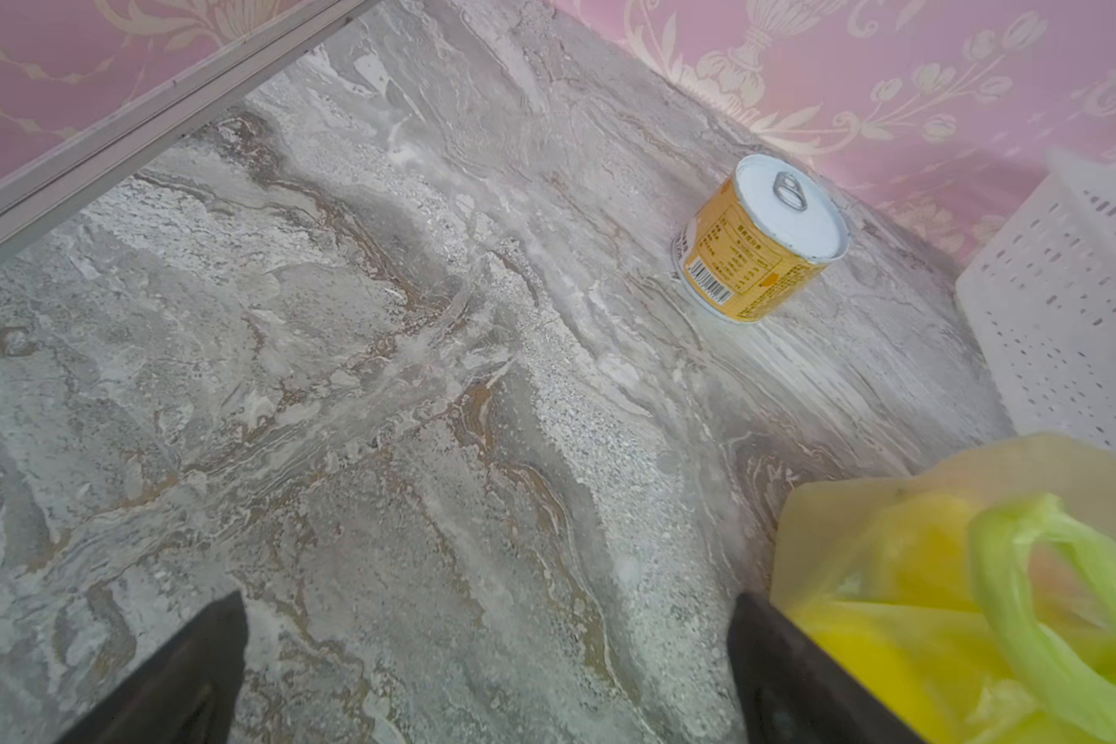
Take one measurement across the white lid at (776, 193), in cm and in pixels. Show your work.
Real span ≈ 7.4 cm
Endpoints: (742, 159), (839, 256)
Span in the image = sqrt((839 - 742)^2 + (256 - 159)^2) = 137 px
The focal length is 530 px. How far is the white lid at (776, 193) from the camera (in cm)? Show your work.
Distance from the camera = focal length * real span / span in the image = 530 * 7.4 / 137 = 28.6 cm
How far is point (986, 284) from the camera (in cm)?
40.4
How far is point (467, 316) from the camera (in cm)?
26.7
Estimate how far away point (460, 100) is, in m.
0.35
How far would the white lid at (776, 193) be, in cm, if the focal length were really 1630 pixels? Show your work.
Distance from the camera = focal length * real span / span in the image = 1630 * 7.4 / 137 = 88.0 cm
